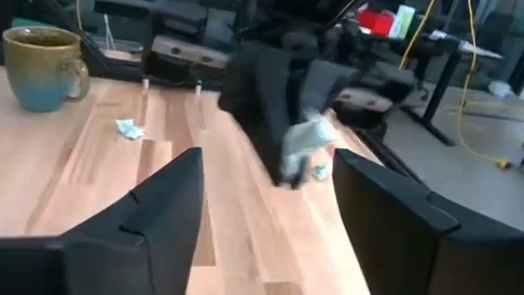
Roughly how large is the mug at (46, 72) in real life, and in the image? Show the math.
True size ~ 13.3 cm
Edges: (38, 26), (54, 110)
Size in pixels = sqrt((54 - 38)**2 + (110 - 26)**2) = 86 px
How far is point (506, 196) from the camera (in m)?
2.361
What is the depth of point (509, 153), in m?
3.047
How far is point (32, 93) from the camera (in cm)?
50.6
